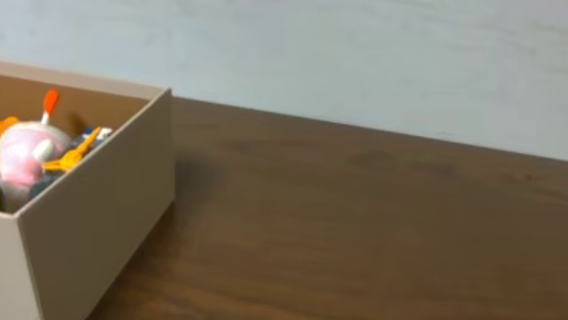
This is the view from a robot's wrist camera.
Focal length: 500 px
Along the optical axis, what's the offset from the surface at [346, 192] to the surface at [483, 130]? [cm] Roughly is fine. Approx. 11 cm.
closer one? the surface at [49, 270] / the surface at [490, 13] The surface at [49, 270].
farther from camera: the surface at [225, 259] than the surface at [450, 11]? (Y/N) N.
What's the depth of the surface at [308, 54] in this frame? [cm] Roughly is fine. Approx. 59 cm.
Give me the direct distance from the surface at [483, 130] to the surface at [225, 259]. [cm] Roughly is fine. Approx. 37 cm.
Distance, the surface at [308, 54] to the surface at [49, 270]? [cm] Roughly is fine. Approx. 40 cm.
